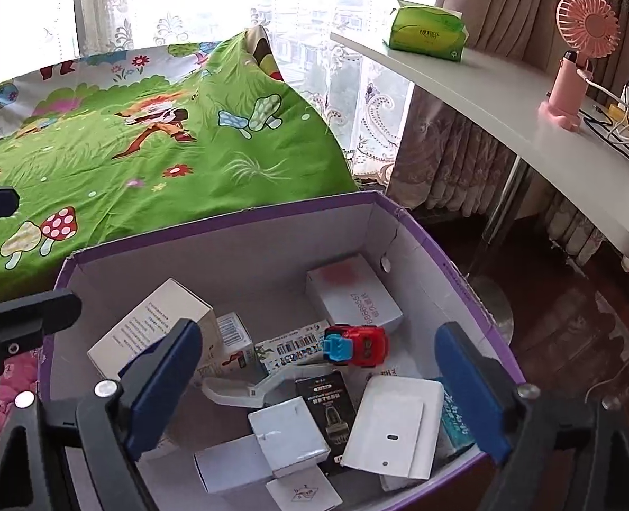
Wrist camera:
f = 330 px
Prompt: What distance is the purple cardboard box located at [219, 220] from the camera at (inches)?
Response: 10.6in

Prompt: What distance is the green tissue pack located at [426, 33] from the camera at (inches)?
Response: 16.6in

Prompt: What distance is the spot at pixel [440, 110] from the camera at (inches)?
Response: 32.5in

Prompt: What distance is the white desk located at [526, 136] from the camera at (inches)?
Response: 9.6in

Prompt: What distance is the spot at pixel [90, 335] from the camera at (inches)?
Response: 9.5in

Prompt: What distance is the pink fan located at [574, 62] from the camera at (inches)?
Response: 9.6in

